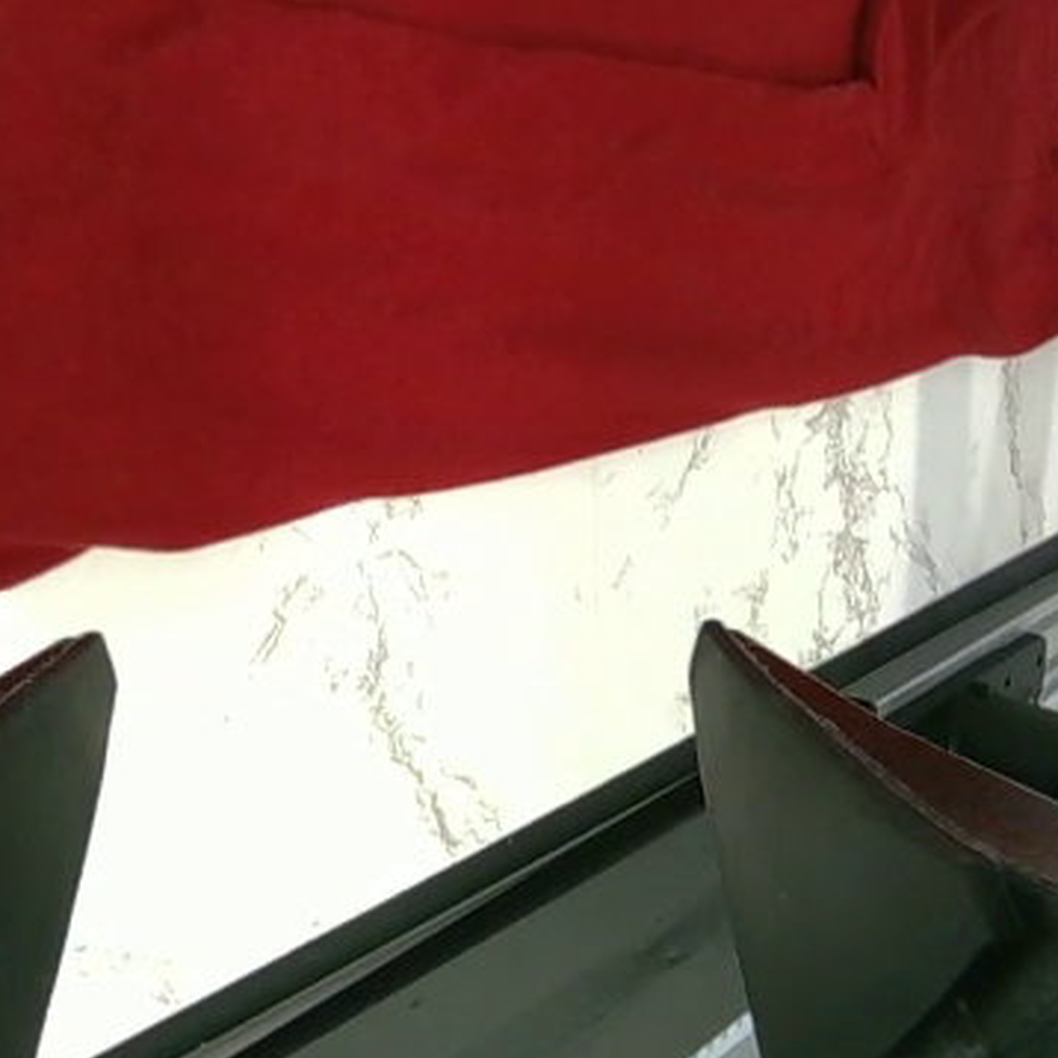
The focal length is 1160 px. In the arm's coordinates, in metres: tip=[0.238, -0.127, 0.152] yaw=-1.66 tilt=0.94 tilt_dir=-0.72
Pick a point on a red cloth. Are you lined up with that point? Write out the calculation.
Red cloth: at (131, 169)
Spot straight below the gripper: (10, 507)
Gap right in the image: about 0.032 m
Gap up in the image: about 0.073 m
Image right, in the arm's axes = (cos(yaw), sin(yaw)) = (cos(-1.66), sin(-1.66)) = (-0.089, -0.996)
Image up, in the arm's axes = (-sin(yaw), cos(yaw)) = (0.996, -0.089)
Move = gap right * image right + gap up * image up = 0.032 * (-0.089, -0.996) + 0.073 * (0.996, -0.089) = (0.070, -0.038) m
New position = tip + move = (0.238, -0.127) + (0.070, -0.038) = (0.308, -0.165) m
Distance to move = sqrt(0.070^2 + (-0.038)^2) = 0.080 m
Lined up (within 0.02 m)? 0.080 >= 0.02, so no
